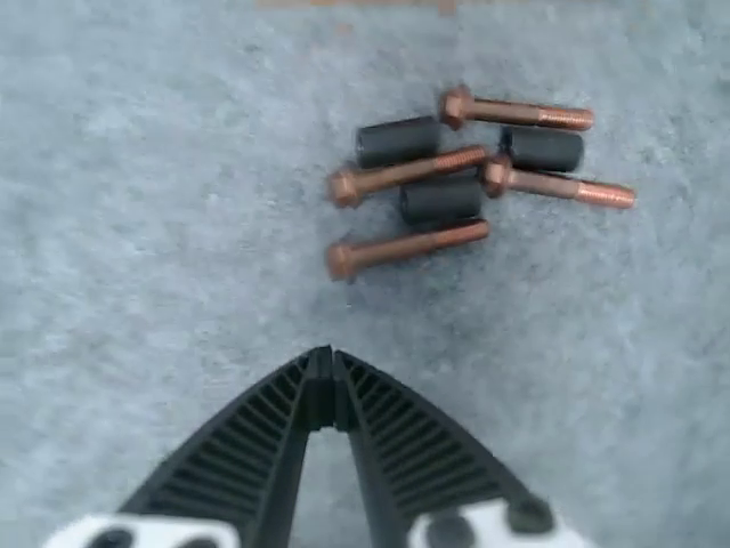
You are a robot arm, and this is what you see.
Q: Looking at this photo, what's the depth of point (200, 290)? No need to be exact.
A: roughly 22 centimeters
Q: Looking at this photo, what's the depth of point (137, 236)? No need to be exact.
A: roughly 22 centimeters
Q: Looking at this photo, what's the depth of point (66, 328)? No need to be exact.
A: roughly 22 centimeters
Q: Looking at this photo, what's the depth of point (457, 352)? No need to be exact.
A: roughly 23 centimeters
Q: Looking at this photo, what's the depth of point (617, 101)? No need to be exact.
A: roughly 26 centimeters
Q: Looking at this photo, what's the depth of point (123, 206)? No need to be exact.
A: roughly 22 centimeters
